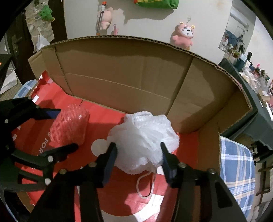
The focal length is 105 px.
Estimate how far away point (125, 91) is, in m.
0.150
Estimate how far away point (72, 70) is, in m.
0.144
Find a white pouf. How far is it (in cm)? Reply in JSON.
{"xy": [145, 138], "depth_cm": 10.5}
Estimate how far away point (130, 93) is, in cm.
15.0
